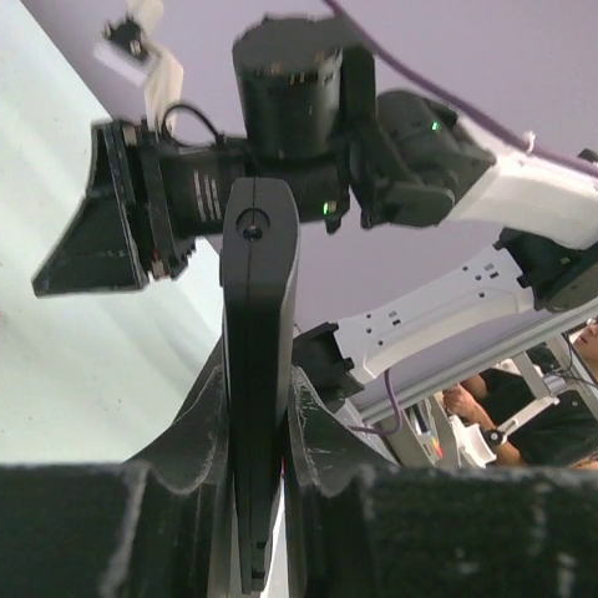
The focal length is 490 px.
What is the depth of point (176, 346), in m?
0.551
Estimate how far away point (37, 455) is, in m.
0.340
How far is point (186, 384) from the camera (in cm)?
53.0
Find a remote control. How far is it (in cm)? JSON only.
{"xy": [259, 287], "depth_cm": 8.3}
